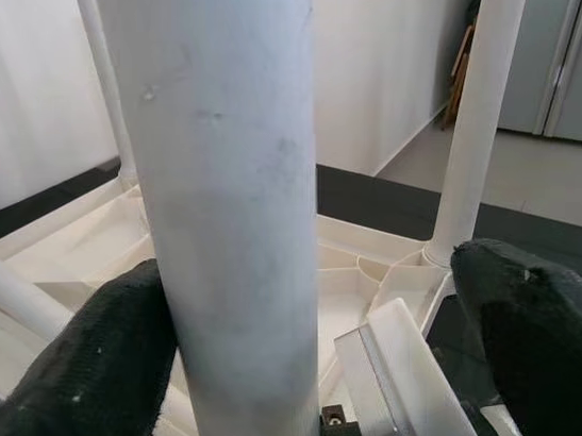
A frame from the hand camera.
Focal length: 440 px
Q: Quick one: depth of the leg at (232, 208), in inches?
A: Roughly 2.6 in.
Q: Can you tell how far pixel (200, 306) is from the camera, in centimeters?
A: 7.4 cm or so.
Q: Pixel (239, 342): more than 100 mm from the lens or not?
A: no
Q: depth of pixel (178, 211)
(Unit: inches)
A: Approximately 2.7 in.
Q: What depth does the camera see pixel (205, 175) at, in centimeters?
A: 6.4 cm from the camera.
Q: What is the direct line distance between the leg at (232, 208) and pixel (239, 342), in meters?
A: I'd say 0.026 m.
